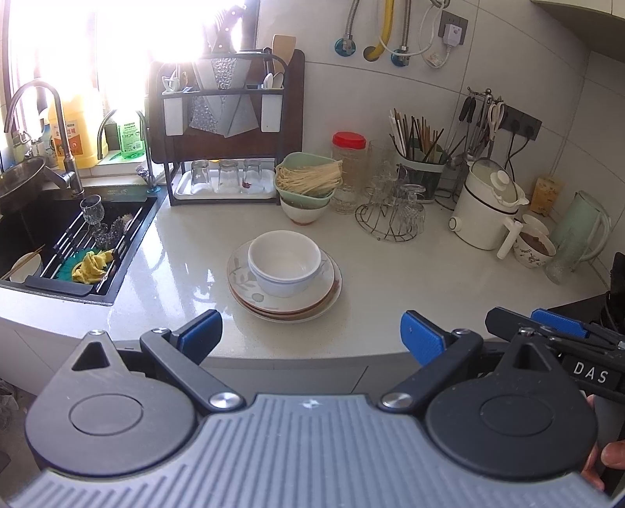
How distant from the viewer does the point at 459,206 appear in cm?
72.5

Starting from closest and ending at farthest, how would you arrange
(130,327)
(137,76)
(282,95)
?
(130,327)
(282,95)
(137,76)

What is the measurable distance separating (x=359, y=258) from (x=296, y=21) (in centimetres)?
61.6

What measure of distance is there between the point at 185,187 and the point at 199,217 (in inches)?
5.83

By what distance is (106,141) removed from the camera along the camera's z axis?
2.606 ft

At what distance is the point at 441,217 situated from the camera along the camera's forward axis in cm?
81.1

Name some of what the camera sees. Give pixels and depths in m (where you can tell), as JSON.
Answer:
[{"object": "sink", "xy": [59, 242]}, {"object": "dish rack", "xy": [223, 129], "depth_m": 0.624}, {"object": "white bowl", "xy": [305, 213], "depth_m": 0.643}, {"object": "wire glass holder", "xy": [395, 215]}, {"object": "jar", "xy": [349, 172]}]

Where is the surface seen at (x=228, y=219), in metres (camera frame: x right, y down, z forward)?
(-0.199, -0.063, 0.681)

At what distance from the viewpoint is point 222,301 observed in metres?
0.494

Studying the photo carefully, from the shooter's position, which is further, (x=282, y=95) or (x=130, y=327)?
(x=282, y=95)

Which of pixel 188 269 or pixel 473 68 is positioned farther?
pixel 473 68

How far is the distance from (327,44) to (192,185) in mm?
523

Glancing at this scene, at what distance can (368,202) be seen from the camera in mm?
799

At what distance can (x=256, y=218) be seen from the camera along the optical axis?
2.277 ft

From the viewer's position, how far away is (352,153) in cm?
73.2

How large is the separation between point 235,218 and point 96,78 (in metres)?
0.704

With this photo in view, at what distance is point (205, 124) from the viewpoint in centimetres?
60.6

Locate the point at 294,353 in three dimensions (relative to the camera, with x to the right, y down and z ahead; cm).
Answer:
(-2.7, 16.7, 43.2)
